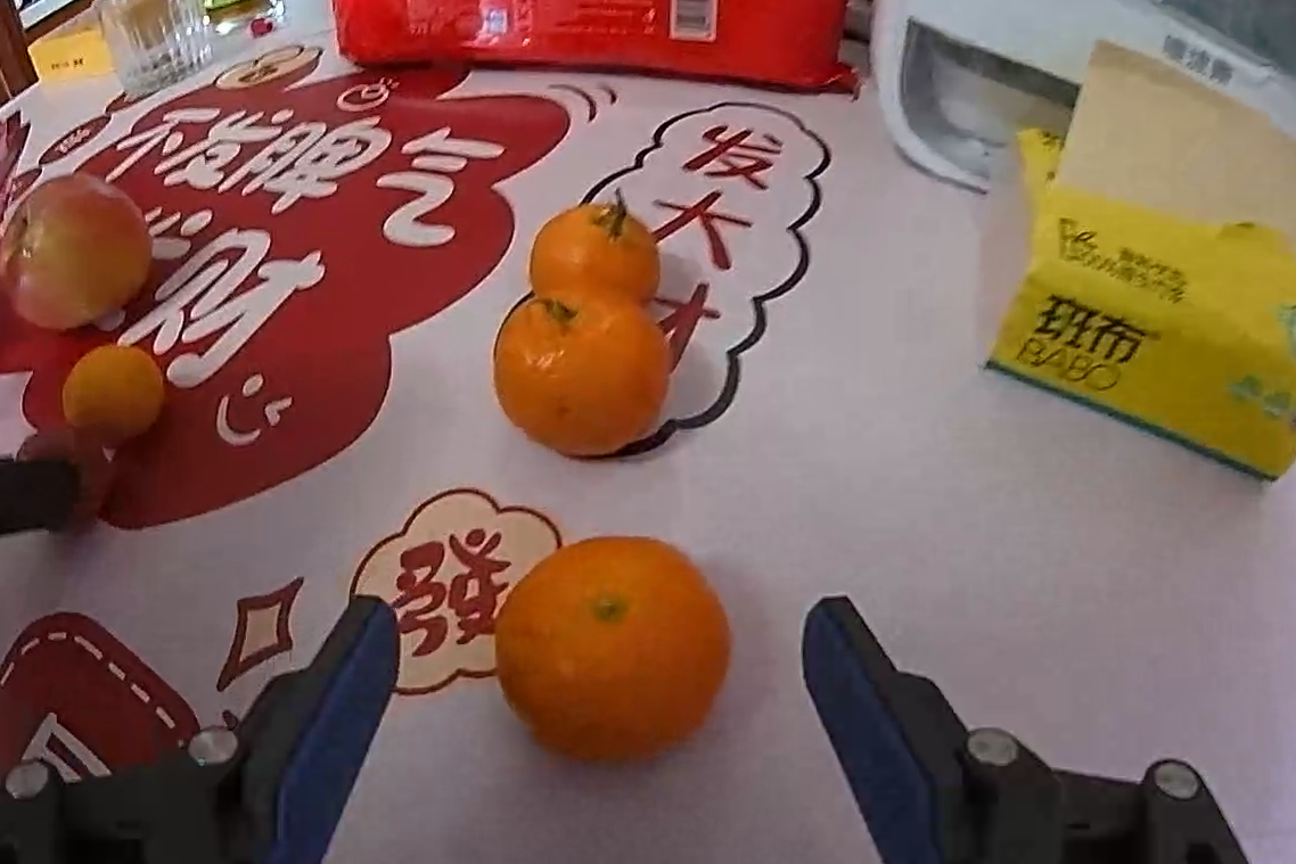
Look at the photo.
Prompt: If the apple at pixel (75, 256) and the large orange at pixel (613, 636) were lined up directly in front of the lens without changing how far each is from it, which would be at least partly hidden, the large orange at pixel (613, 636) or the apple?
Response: the apple

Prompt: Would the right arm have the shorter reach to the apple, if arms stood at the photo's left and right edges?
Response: no

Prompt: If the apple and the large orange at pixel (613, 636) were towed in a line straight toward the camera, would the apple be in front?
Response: no

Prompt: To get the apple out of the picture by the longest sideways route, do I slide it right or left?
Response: right

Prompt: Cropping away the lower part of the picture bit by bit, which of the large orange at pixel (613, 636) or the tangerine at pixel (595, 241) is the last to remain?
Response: the tangerine

